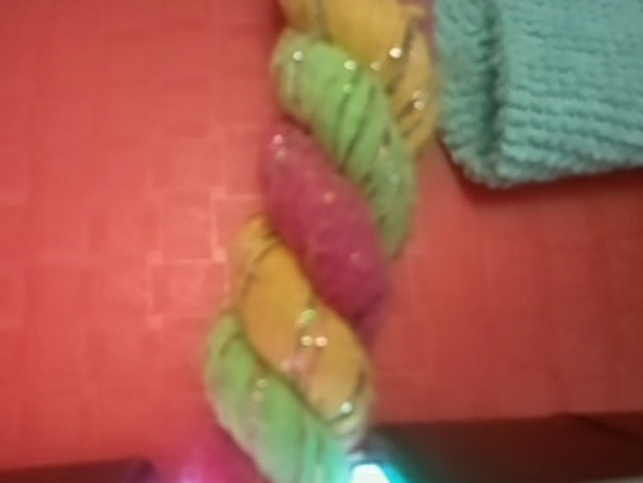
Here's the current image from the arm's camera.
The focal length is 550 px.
Looking at this photo, what's the depth of point (126,113)? Use mm. Tell me briefly.
=> That's 63 mm.
Along the viewing direction, how far away is point (147,219)? Use mm. Tell me briefly.
=> Maybe 60 mm.
Estimate the distance from the camera to point (48,227). Use mm. Tell me briefly.
=> It's 59 mm away.
Give the depth of point (10,118) relative to the camera. Use mm. Tell me briefly.
=> 61 mm, roughly.
